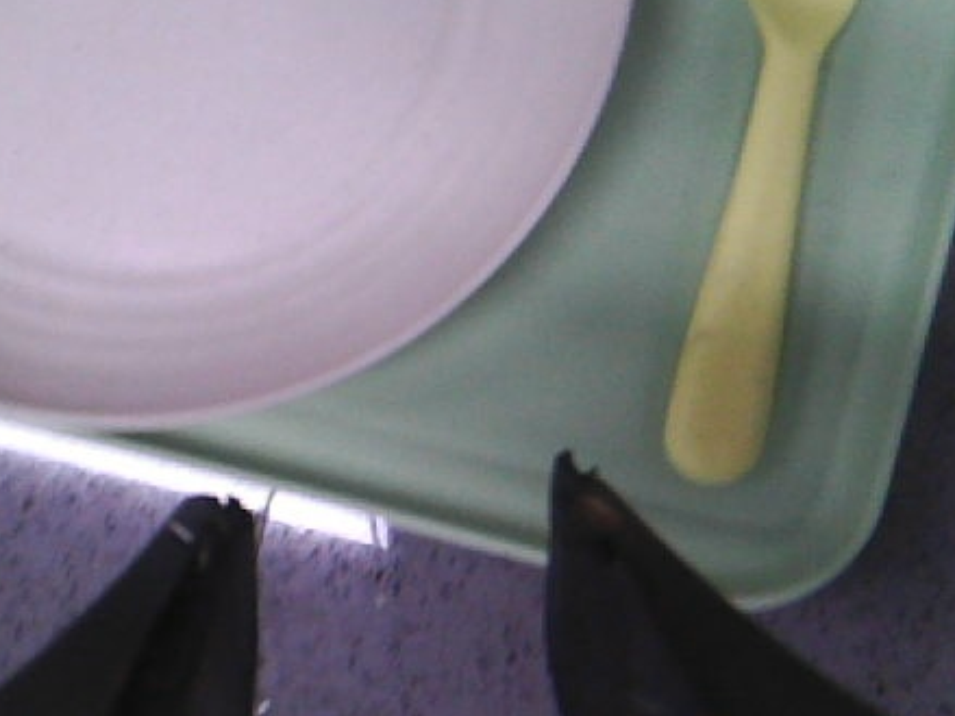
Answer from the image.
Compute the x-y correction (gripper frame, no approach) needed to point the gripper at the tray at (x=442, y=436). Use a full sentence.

The sideways and vertical offset from the gripper's axis to the tray at (x=442, y=436) is 0.5 inches to the right and 2.2 inches down.

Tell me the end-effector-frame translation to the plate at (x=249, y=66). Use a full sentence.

Measured from the fingertips in the tool frame, the plate at (x=249, y=66) lies 1.4 inches to the left, 1.1 inches up and 6.3 inches forward.

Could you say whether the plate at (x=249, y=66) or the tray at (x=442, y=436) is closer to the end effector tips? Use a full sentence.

Of the two candidates, the plate at (x=249, y=66) and the tray at (x=442, y=436), the one nearest the TCP is the tray.

